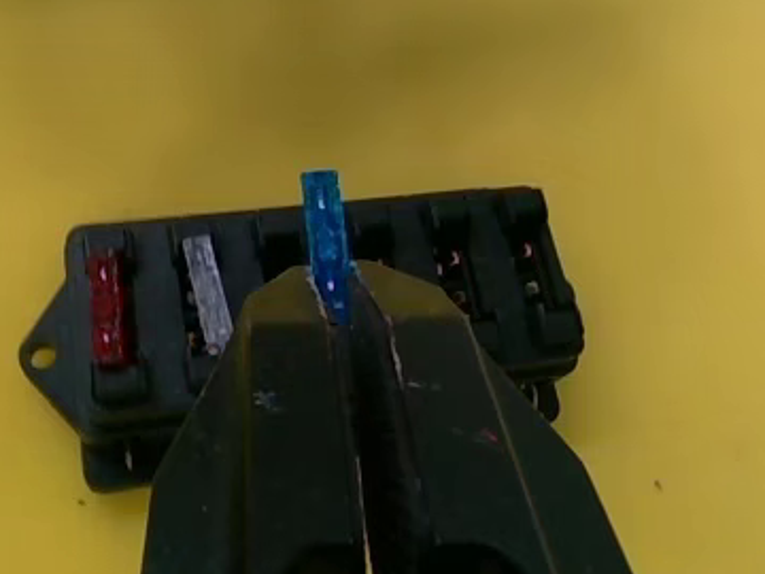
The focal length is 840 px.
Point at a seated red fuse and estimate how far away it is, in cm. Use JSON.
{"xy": [111, 330], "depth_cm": 14.0}
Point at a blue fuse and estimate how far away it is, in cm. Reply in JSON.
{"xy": [324, 207], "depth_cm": 11.0}
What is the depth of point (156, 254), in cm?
15.0
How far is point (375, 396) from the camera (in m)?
0.072
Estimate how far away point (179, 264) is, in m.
0.149
